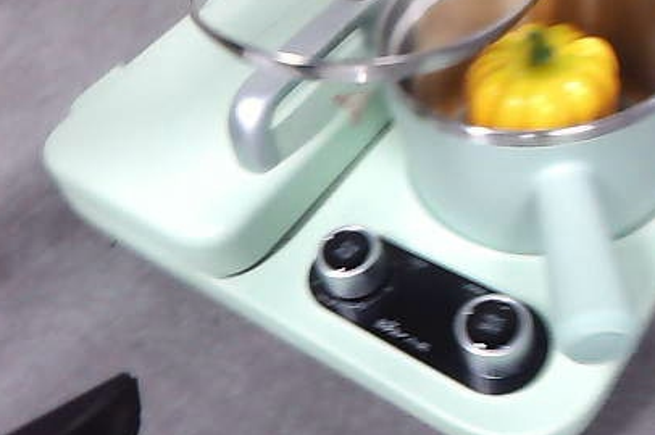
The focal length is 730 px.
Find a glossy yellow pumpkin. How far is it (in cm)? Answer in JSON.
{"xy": [546, 78], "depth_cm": 36.7}
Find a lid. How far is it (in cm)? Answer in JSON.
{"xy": [402, 18], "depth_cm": 36.8}
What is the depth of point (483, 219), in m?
0.355
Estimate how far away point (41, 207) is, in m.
0.525
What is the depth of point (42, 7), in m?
0.696
